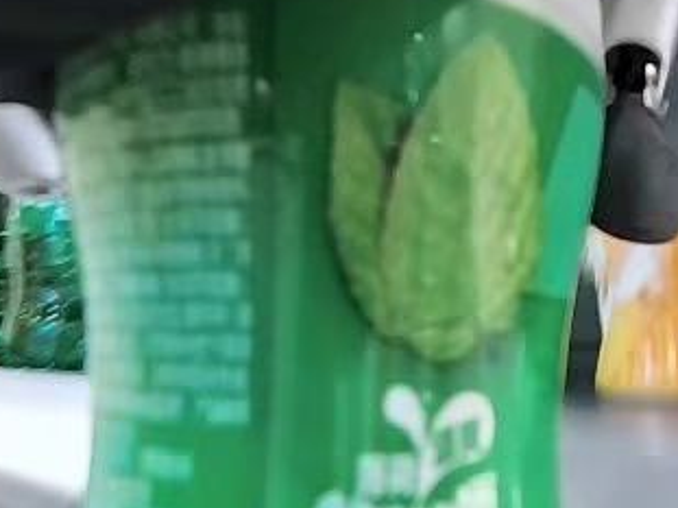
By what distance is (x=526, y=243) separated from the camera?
0.063 m

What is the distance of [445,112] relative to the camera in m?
0.060

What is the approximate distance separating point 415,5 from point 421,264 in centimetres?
2.3

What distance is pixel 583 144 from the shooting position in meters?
0.070

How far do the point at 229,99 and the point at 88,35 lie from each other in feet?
0.049

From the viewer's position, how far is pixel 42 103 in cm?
7.8

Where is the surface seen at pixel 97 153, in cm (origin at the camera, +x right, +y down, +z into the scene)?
(-2.2, -0.9, 6.8)

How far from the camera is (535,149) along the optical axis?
0.209 ft

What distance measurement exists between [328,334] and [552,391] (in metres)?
0.026

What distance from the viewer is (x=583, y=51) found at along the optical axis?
68mm

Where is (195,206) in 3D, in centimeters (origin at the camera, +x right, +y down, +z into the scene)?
(-1.2, -0.4, 6.2)

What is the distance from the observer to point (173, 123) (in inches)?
2.48

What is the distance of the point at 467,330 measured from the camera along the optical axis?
0.199 ft

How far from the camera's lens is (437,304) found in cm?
6.0

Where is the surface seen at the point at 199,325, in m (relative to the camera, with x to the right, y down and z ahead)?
(-0.012, 0.006, 0.061)
